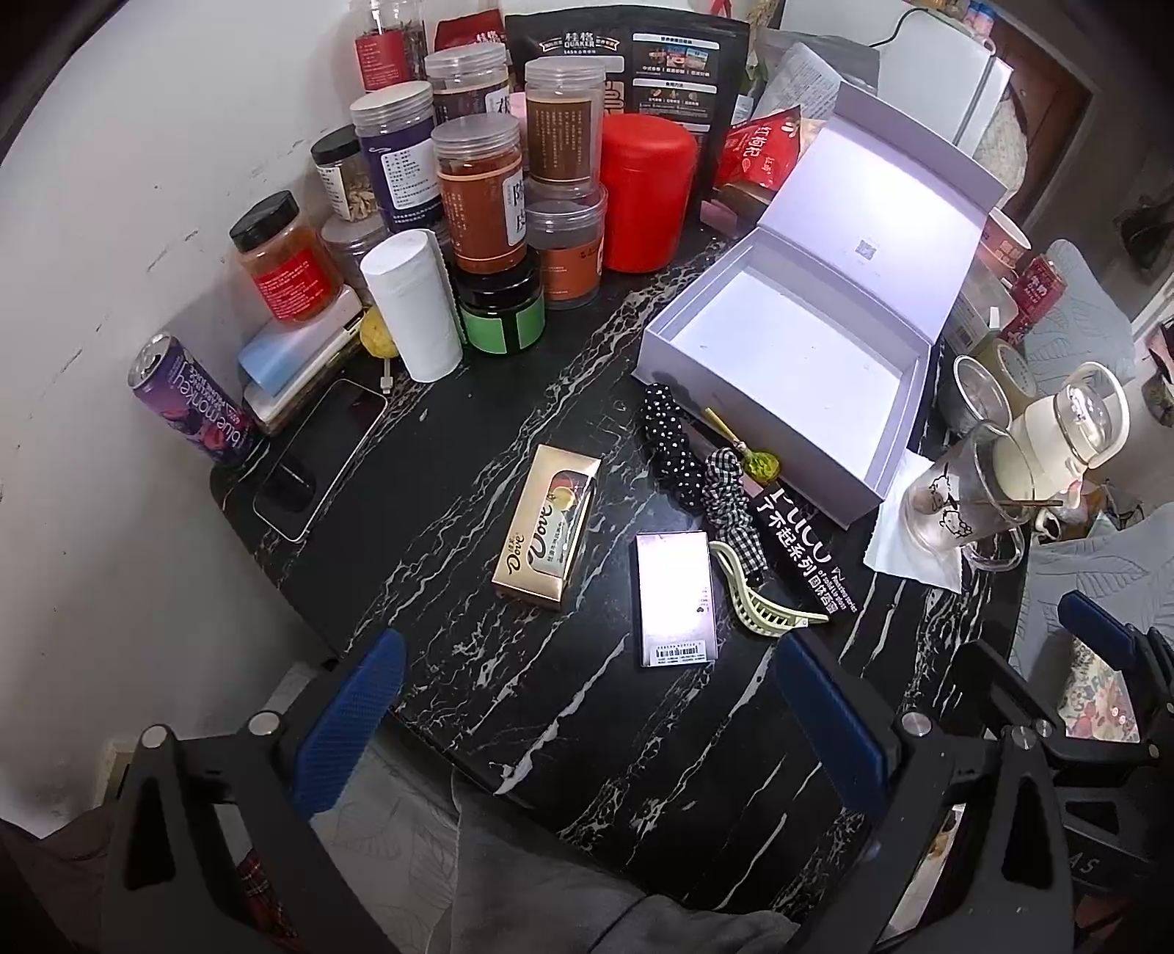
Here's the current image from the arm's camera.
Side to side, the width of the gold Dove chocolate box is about 4.5 centimeters.
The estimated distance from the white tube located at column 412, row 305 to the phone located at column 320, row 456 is 15.2 centimeters.
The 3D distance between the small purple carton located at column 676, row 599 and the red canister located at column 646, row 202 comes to 33.4 centimeters.
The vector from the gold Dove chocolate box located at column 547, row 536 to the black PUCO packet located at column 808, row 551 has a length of 18.2 centimeters.
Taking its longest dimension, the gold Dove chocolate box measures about 9.9 centimeters.
